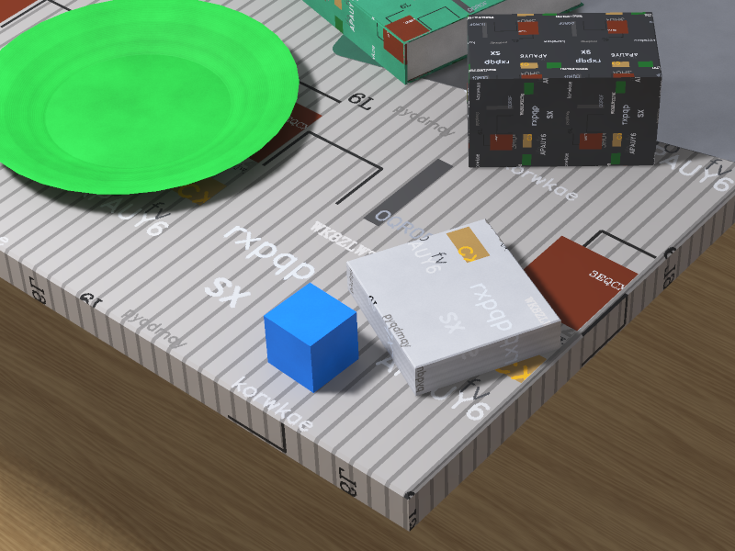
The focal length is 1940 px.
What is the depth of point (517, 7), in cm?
131.5
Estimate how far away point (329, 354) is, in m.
1.075
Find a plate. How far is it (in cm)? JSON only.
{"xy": [141, 95], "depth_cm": 128.4}
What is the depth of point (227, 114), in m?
1.266
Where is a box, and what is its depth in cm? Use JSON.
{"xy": [562, 89], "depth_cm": 118.0}
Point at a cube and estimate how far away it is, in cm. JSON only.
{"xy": [311, 337], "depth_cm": 106.2}
